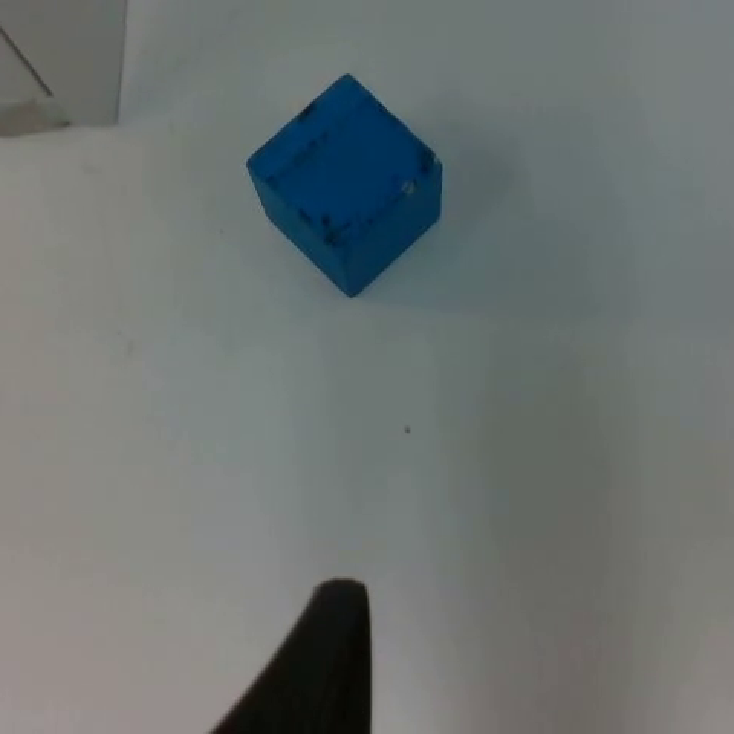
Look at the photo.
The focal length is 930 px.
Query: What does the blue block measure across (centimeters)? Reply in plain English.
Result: About 6.5 cm across.
